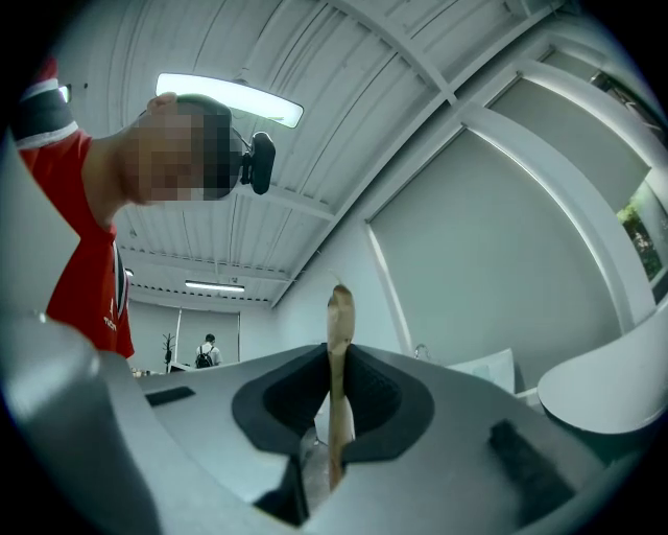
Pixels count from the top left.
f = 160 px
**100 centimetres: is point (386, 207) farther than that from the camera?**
yes

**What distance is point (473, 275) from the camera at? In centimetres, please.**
98

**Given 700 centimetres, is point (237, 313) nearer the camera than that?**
yes

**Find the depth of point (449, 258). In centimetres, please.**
115

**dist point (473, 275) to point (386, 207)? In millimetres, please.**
1220

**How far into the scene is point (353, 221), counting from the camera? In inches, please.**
80

